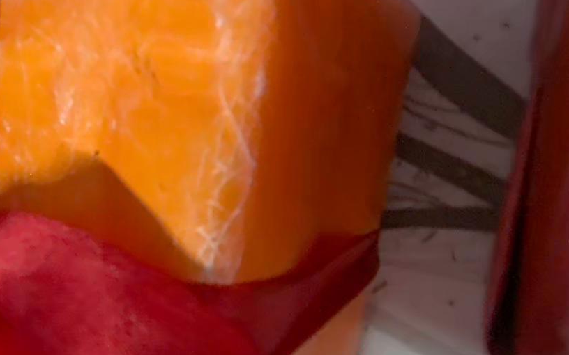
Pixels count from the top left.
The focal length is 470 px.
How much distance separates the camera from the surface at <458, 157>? 14.0 centimetres
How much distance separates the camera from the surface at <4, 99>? 9.4 centimetres
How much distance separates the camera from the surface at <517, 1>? 13.9 centimetres
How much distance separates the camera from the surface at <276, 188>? 7.9 centimetres
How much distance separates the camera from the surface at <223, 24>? 7.3 centimetres
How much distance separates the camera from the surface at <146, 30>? 7.8 centimetres
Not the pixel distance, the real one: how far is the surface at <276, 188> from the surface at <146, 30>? 3.3 centimetres
